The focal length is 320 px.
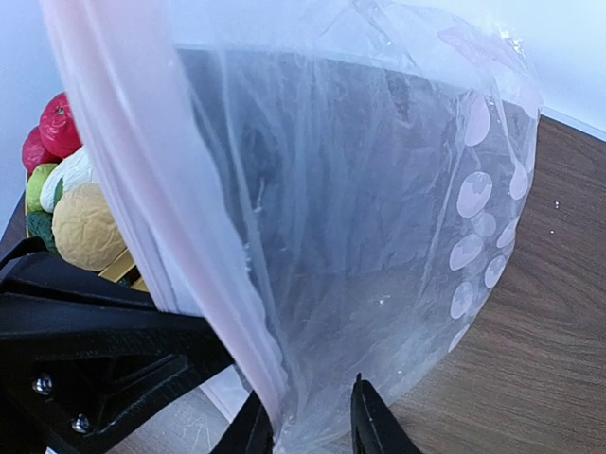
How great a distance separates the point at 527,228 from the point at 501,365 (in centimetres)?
14.3

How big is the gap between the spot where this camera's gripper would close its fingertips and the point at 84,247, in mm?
209

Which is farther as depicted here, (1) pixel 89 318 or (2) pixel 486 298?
(2) pixel 486 298

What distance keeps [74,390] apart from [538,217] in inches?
15.33

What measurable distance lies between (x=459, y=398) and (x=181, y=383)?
26.1 centimetres

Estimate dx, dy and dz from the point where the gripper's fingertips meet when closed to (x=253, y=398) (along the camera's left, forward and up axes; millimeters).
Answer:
(17, -12, 6)

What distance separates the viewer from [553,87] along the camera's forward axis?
30.6cm

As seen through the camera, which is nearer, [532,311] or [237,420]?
[237,420]

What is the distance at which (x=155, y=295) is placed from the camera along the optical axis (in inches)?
3.22

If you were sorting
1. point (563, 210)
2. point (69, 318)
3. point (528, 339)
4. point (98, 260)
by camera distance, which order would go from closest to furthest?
point (69, 318), point (98, 260), point (528, 339), point (563, 210)

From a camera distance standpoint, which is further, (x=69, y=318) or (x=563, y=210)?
(x=563, y=210)

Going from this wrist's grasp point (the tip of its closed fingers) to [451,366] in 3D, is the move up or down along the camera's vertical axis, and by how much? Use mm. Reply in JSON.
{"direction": "down", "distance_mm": 75}

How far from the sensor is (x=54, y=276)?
84mm

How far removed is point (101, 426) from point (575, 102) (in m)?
0.534

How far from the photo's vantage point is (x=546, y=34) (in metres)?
0.253

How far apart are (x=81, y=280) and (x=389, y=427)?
101mm

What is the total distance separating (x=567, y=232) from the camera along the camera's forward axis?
0.270 metres

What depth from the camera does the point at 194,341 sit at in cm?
8.1

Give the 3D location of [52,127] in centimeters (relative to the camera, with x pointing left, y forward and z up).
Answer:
(26.9, 25.3, 10.3)

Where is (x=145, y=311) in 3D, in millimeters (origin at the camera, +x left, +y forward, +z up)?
(47, 82, -25)

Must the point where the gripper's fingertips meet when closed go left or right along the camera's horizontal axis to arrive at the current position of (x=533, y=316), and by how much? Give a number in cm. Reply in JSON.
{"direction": "right", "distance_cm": 21.9}

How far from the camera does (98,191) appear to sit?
0.218 metres

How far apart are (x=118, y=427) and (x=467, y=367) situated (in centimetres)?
27.8

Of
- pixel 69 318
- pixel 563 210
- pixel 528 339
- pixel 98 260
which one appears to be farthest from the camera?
pixel 563 210

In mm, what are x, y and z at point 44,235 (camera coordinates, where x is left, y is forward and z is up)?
(273, 257, -10)

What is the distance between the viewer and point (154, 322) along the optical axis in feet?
0.258

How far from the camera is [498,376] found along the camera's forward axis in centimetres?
23.9
